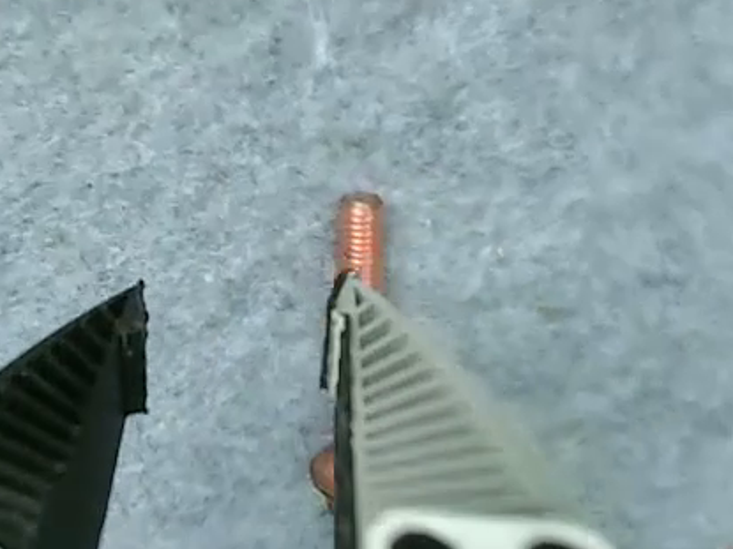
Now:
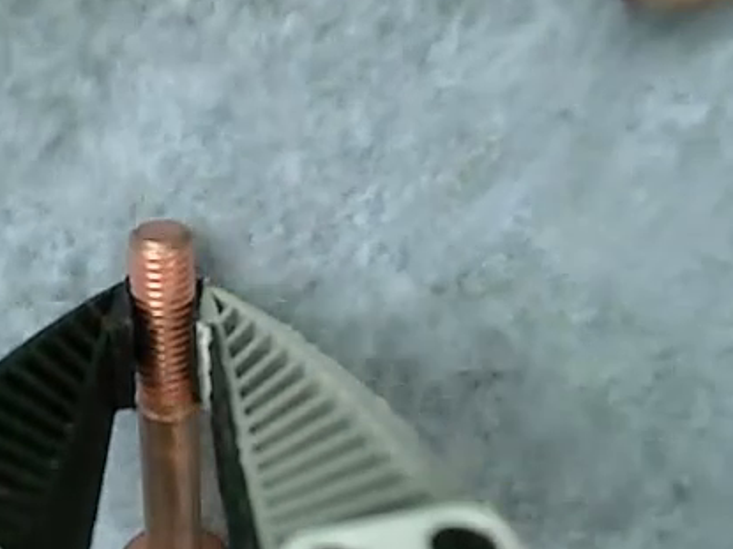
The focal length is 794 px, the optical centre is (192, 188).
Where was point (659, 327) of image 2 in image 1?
out of view
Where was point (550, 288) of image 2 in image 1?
[725, 216]
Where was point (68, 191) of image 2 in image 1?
[390, 62]
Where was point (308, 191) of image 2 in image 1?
[571, 100]
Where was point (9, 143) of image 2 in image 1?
[362, 15]
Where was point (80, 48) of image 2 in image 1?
out of view
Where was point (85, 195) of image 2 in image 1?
[402, 68]
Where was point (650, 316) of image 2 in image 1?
out of view
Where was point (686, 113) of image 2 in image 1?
out of view
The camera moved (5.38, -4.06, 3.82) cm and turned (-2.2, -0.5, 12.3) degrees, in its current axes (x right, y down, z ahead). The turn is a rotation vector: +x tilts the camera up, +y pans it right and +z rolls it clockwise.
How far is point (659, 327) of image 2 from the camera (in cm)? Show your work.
In image 1: out of view, so can't triangulate
Depth ≈ 13.0 cm
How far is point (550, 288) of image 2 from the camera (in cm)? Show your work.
In image 1: (725, 216)
Lens distortion: small
With the camera's turn undone = (725, 216) rotated by (2.2, 0.5, -12.3) degrees = (727, 70)
Shift in y = 70 - 288 = -218 px
Pixels from centre = 70 - 188 = -118 px
Depth = (focal length · move down - pixels from centre · move ahead) / shift = (794 · (-4.06) - (-118) · 3.82) / (-218) = (-3223.64 - (-450.76)) / (-218) = -2772.88 / (-218) = 12.7 cm
